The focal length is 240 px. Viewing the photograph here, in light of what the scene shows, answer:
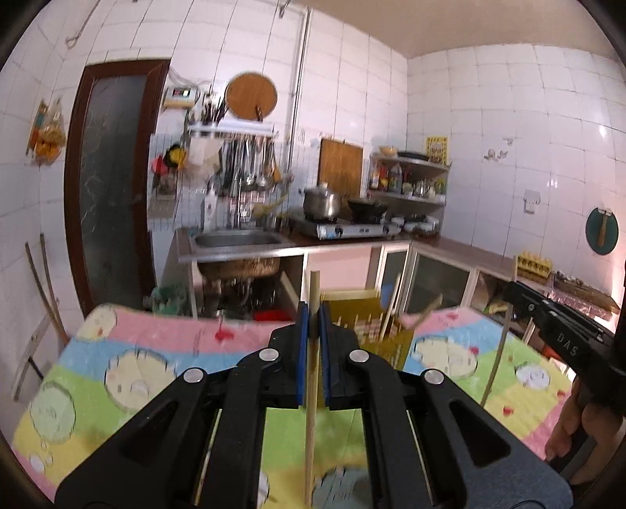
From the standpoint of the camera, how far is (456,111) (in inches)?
67.09

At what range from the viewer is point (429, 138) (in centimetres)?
200.6

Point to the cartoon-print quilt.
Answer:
(117,376)

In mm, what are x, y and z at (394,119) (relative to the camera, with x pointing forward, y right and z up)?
(2087, 816, 1308)

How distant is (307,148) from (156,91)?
116.8 cm

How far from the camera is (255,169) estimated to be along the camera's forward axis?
4.836 feet

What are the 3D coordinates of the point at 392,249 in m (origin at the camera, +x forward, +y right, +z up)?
(1.599, 0.542, -0.005)

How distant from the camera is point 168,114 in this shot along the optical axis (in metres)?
1.110

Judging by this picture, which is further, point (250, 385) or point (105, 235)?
point (105, 235)

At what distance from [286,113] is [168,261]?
1290 mm

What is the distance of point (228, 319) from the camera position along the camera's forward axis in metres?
1.251

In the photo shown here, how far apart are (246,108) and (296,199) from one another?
74.6 cm

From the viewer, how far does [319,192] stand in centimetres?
142.4

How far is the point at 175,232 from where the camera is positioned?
4.396 feet

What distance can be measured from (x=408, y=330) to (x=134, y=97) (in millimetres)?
1742

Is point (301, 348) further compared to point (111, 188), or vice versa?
point (111, 188)

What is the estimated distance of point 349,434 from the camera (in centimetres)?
26.1

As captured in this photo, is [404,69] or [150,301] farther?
[404,69]

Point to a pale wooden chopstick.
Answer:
(311, 392)

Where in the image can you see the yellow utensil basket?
(382, 333)
